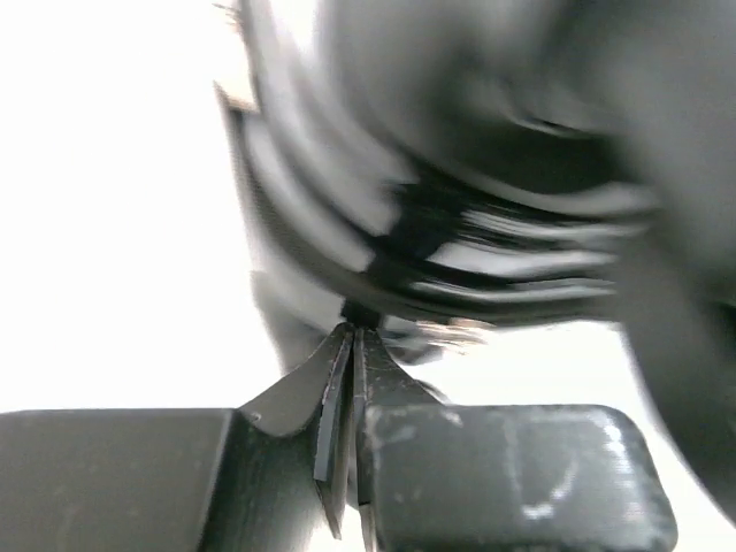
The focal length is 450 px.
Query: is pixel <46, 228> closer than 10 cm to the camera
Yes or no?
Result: no
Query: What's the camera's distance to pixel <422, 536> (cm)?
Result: 3
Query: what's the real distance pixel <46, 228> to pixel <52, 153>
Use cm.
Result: 5
